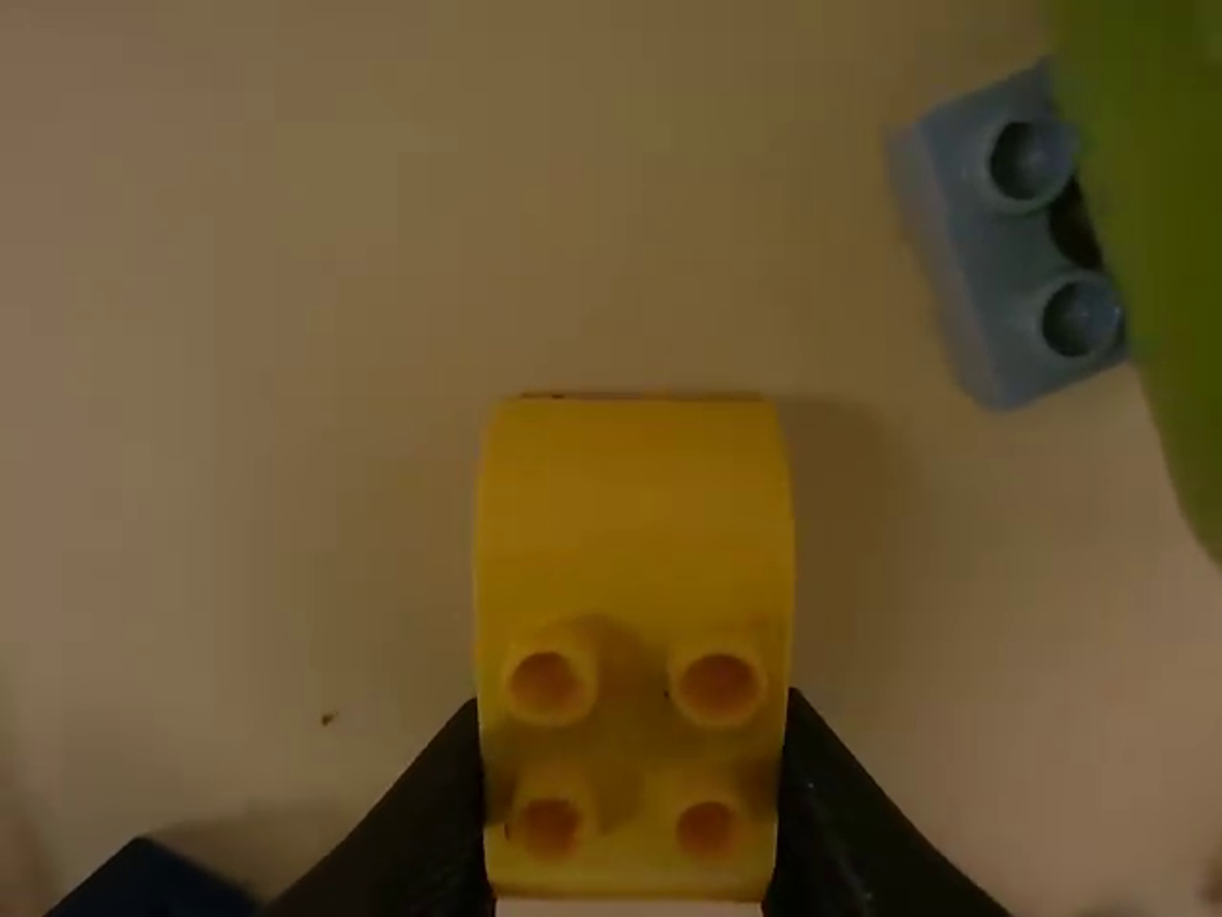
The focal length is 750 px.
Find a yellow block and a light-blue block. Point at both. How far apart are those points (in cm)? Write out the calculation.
Yellow block: at (634, 501), depth ≈ 7.2 cm
Light-blue block: at (1014, 241), depth ≈ 8.3 cm
Difference across the image ≈ 5.1 cm
Depth difference = 8.3 − 7.2 = 1.1 cm
Total distance = √(difference across the image² + depth difference²) = √(5.1² + 1.1²) = 5.2 cm
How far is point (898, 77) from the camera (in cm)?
8.7
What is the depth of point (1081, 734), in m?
0.106
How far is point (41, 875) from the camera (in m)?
0.112
